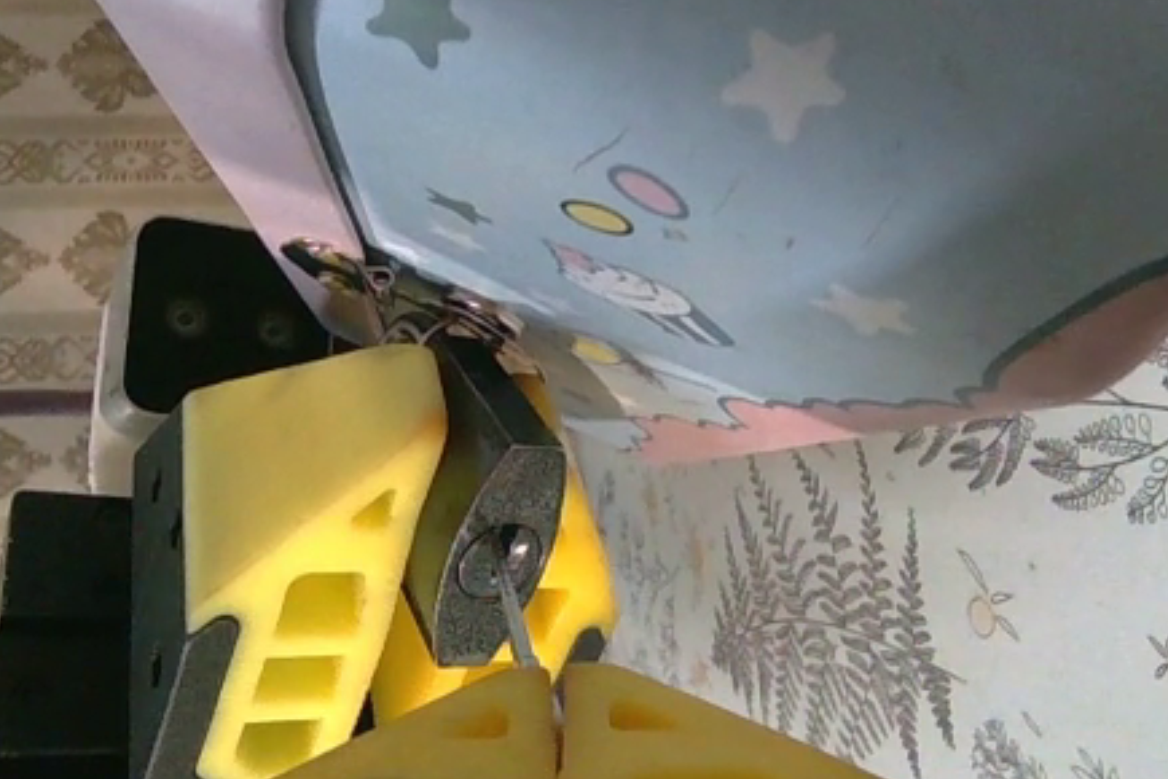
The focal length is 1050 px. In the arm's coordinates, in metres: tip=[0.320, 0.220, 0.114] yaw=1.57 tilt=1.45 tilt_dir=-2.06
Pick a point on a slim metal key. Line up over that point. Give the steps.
Slim metal key: pixel (519, 629)
Where the gripper would land: right of the image
Error right in the image ≈ -0.036 m
Error up in the image ≈ 0.000 m
Image right, in the arm's axes = (cos(yaw), sin(yaw)) = (cos(1.57), sin(1.57)) = (0.001, 1.000)
Image up, in the arm's axes = (-sin(yaw), cos(yaw)) = (-1.000, 0.001)
Move = error right × image right + error up × image up = -0.036 × (0.001, 1.000) + 0.000 × (-1.000, 0.001) = (0.000, -0.036) m
Target = tip + move = (0.320, 0.220) + (0.000, -0.036) = (0.320, 0.184) m
Length of the move = √(0.000² + (-0.036)²) = 0.036 m
Lined up before moving (within 0.02 m)? 0.036 ≥ 0.02, so no
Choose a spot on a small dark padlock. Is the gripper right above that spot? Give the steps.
Small dark padlock: pixel (498, 517)
Where the gripper would land: right of the image
Error right in the image ≈ -0.028 m
Error up in the image ≈ 0.014 m
Image right, in the arm's axes = (cos(yaw), sin(yaw)) = (cos(1.57), sin(1.57)) = (0.001, 1.000)
Image up, in the arm's axes = (-sin(yaw), cos(yaw)) = (-1.000, 0.001)
Move = error right × image right + error up × image up = -0.028 × (0.001, 1.000) + 0.014 × (-1.000, 0.001) = (-0.014, -0.028) m
Target = tip + move = (0.320, 0.220) + (-0.014, -0.028) = (0.306, 0.192) m
Length of the move = √((-0.014)² + (-0.028)²) = 0.031 m
Lined up (within 0.02 m)? 0.031 ≥ 0.02, so no
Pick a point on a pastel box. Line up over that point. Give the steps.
Pastel box: pixel (804, 1)
Where the gripper would land: right of the image
Error right in the image ≈ 0.033 m (as if seen from straight overhead; perspective puts the point's pixel left of the landing spot)
Error up in the image ≈ 0.054 m
Image right, in the arm's axes = (cos(yaw), sin(yaw)) = (cos(1.57), sin(1.57)) = (0.001, 1.000)
Image up, in the arm's axes = (-sin(yaw), cos(yaw)) = (-1.000, 0.001)
Move = error right × image right + error up × image up = 0.033 × (0.001, 1.000) + 0.054 × (-1.000, 0.001) = (-0.054, 0.033) m
Target = tip + move = (0.320, 0.220) + (-0.054, 0.033) = (0.266, 0.253) m
Length of the move = √((-0.054)² + 0.033²) = 0.063 m
Lined up before moving (within 0.02 m)? 0.063 ≥ 0.02, so no
